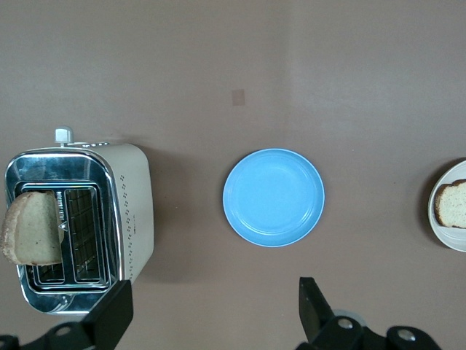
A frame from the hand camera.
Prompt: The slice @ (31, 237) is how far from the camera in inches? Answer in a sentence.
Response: From where the picture was taken, the slice @ (31, 237) is about 14.5 inches away.

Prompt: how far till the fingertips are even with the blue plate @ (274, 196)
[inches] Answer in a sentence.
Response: Moving straight along its axis, the tool tip reaches the level of the blue plate after 15.8 inches.

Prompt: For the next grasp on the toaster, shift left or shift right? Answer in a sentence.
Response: Horizontally, the toaster is offset from the gripper to the left.

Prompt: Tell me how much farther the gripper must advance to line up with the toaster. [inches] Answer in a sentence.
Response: The approach-axis offset between the TCP and the toaster is 8.7 inches.

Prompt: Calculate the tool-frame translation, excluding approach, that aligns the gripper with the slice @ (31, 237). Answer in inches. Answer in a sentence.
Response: The sideways and vertical offset from the gripper's axis to the slice @ (31, 237) is 10.2 inches to the left and 1.3 inches down.

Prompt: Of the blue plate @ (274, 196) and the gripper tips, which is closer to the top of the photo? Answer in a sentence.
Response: The blue plate @ (274, 196) is nearer the top of the photo than the gripper tips.

